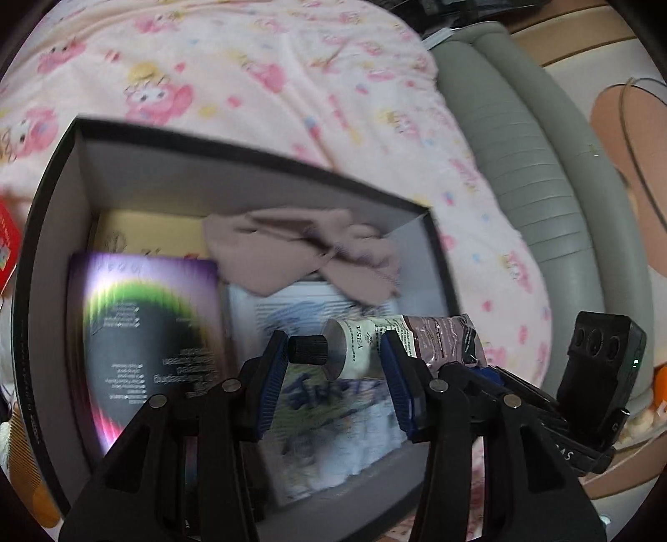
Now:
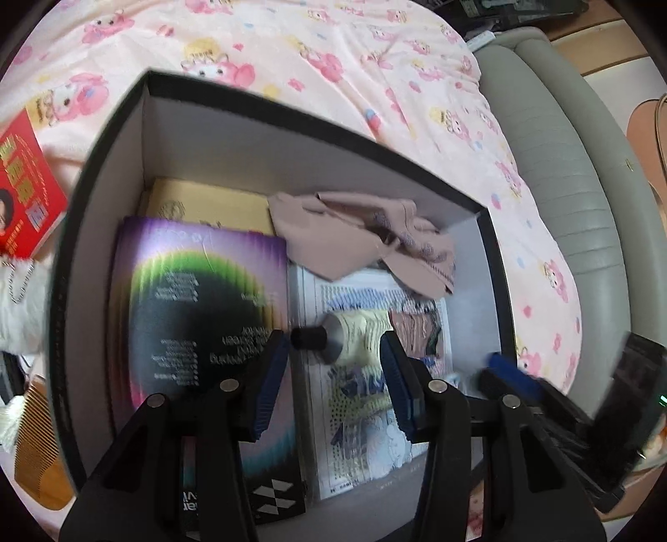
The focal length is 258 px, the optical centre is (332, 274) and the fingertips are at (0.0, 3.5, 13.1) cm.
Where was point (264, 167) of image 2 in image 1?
[198, 193]
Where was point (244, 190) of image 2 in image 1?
[181, 215]
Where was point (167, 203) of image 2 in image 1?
[111, 235]
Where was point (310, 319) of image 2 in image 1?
[245, 335]
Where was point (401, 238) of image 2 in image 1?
[336, 248]
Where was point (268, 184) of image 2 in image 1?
[203, 208]
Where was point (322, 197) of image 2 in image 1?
[254, 216]
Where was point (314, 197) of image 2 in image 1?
[246, 216]
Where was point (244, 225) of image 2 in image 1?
[181, 250]
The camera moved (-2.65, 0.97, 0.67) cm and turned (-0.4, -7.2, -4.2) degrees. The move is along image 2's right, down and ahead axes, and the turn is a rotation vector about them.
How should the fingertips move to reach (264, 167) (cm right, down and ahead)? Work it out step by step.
Same point in image 1: (198, 193)
Lens distortion: too large to triangulate
Depth by eye ≈ 15.6 cm
Right of the camera ≈ -4.5 cm
Down from the camera ≈ -7.1 cm
From the fingertips = (right, down, depth) - fingertips = (-4.5, -7.1, 15.6) - (0.0, 3.5, 13.1) = (-4.5, -10.6, 2.5) cm
If I closed now, would that point be between the fingertips? no
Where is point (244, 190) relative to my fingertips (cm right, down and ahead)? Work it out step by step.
Same point in image 1: (181, 215)
Lens distortion: too large to triangulate
Depth by eye ≈ 17.8 cm
Right of the camera ≈ -6.7 cm
Down from the camera ≈ -6.3 cm
From the fingertips = (right, down, depth) - fingertips = (-6.7, -6.3, 17.8) - (0.0, 3.5, 13.1) = (-6.7, -9.8, 4.7) cm
If I closed now, would that point be between the fingertips? no
